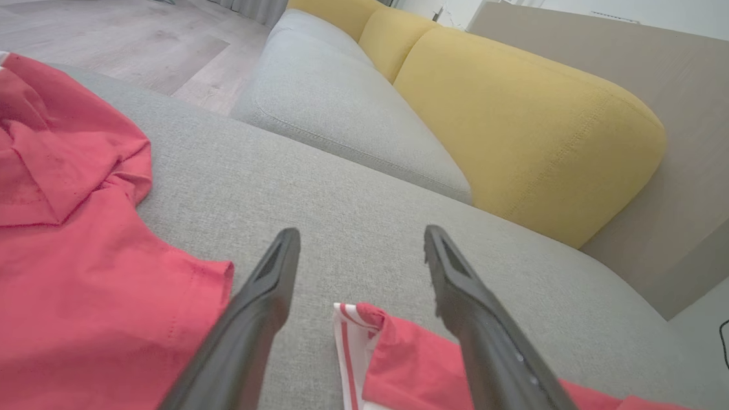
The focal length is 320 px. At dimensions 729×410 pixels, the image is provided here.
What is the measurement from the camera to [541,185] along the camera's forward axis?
71.3 cm

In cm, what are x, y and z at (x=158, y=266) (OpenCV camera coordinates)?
(-11.3, 3.4, 16.9)

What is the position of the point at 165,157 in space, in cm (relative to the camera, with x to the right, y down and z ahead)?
(-17.0, -4.1, 26.4)

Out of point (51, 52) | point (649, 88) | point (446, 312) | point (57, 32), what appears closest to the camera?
point (446, 312)

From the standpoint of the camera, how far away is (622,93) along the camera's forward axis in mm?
665

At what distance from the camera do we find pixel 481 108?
3.027 feet

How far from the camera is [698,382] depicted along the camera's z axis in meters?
0.400

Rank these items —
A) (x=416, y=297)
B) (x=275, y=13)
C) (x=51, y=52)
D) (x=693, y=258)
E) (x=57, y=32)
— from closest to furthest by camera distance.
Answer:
(x=416, y=297) → (x=693, y=258) → (x=51, y=52) → (x=57, y=32) → (x=275, y=13)

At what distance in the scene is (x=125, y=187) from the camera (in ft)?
0.630

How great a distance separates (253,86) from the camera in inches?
26.23

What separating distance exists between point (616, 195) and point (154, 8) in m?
2.575

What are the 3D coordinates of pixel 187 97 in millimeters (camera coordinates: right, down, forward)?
(-682, -417, 1202)

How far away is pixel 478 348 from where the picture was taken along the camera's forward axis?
2.69 inches

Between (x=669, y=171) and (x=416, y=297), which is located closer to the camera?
(x=416, y=297)

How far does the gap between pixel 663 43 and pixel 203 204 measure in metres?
1.186

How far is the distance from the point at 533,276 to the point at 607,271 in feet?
1.273

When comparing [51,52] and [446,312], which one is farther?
[51,52]

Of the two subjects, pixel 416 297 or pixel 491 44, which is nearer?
pixel 416 297

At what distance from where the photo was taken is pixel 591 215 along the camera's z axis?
2.527ft

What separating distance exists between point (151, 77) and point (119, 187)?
1.305m

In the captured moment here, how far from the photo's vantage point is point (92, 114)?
0.232 metres

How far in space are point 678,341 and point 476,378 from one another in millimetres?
666

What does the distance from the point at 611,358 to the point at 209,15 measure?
3.087 m
